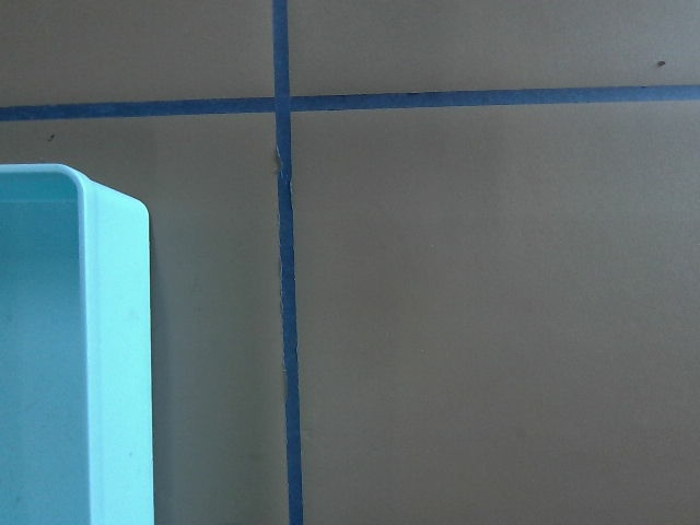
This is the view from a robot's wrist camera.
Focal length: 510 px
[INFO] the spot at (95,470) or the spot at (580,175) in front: the spot at (95,470)
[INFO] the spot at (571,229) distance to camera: 351 millimeters
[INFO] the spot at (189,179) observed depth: 350 millimeters
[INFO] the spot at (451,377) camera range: 355 millimeters
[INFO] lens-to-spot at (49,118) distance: 349 millimeters
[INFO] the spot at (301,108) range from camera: 349 millimeters
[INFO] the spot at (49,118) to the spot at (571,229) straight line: 369 millimeters
